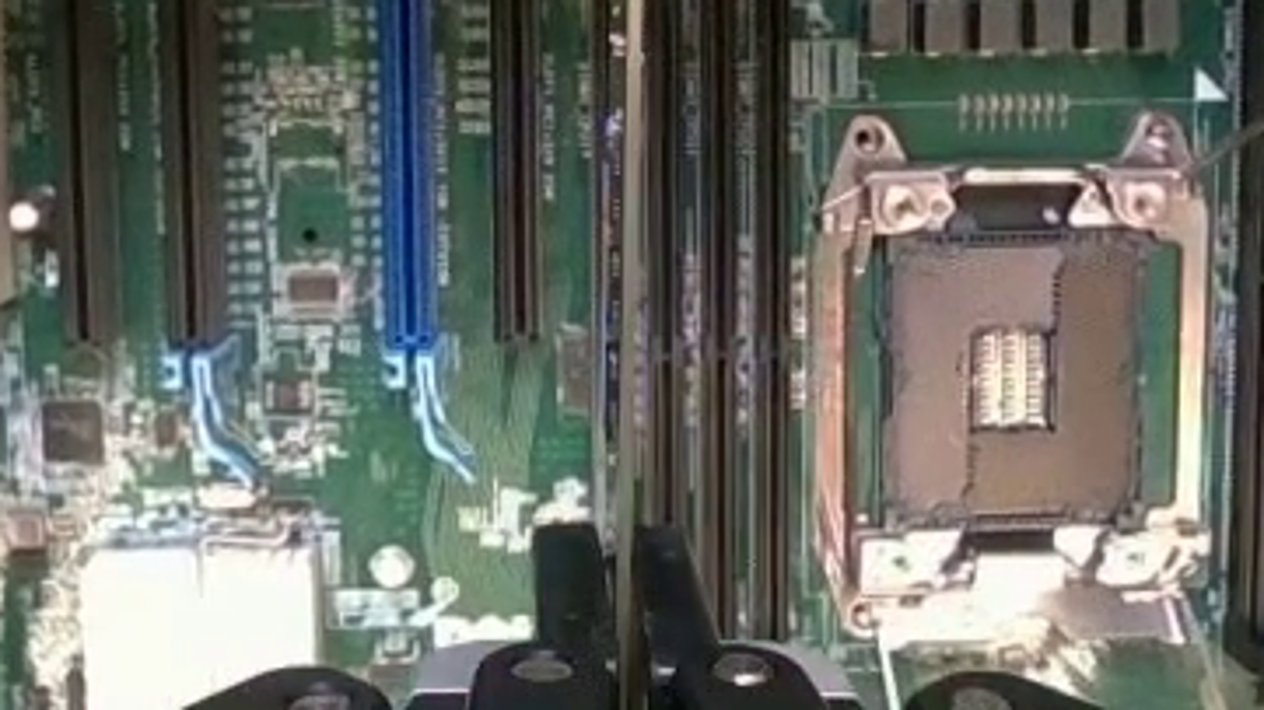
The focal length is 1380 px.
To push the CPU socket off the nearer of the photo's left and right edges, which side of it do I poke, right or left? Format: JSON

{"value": "left"}

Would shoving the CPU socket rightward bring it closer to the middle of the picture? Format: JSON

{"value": "no"}

